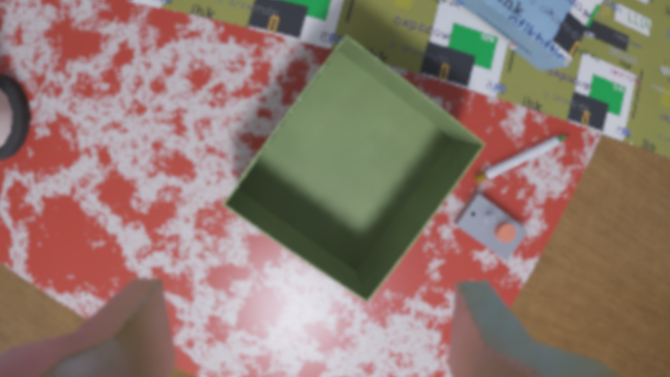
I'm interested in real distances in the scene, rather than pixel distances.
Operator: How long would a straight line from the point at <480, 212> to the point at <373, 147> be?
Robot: 12.2 cm.
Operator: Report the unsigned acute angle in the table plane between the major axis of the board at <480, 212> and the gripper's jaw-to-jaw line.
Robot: 36°.
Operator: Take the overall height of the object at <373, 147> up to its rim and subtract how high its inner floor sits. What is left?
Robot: 7.8 cm.
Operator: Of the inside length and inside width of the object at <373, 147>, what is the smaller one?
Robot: 13.8 cm.
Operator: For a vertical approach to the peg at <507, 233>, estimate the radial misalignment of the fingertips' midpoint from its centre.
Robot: 21.0 cm.
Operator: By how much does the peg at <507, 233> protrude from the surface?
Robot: 1.1 cm.
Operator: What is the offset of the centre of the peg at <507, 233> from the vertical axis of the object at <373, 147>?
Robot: 16.9 cm.
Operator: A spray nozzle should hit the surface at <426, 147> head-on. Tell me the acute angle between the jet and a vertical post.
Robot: 0°.
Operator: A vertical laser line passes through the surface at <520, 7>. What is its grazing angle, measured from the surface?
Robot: 90°.
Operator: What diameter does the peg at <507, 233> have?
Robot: 1.9 cm.
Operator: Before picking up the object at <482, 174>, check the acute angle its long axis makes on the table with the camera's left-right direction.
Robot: 23°.
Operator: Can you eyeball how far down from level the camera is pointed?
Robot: 80°.
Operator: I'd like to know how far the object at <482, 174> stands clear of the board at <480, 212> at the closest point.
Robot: 0.9 cm.
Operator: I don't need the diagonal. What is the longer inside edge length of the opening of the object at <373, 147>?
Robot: 15.8 cm.
